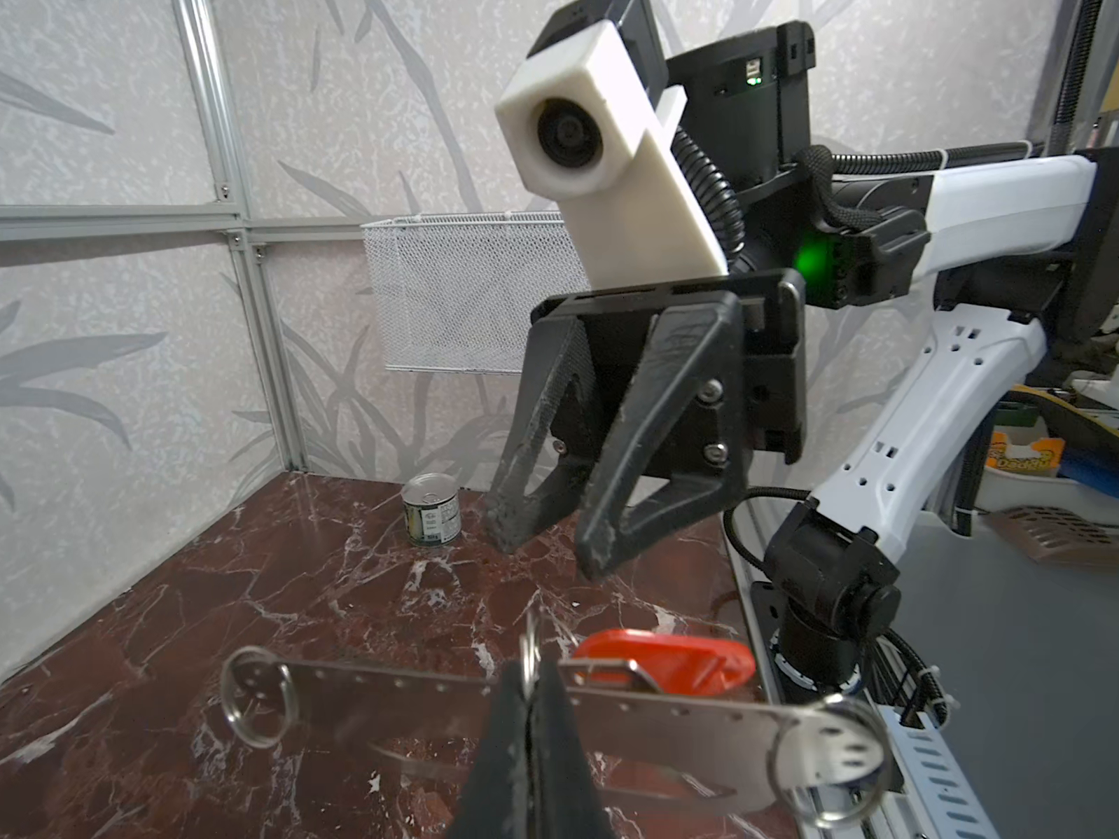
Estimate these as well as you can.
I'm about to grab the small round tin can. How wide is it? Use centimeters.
~6.6 centimeters.

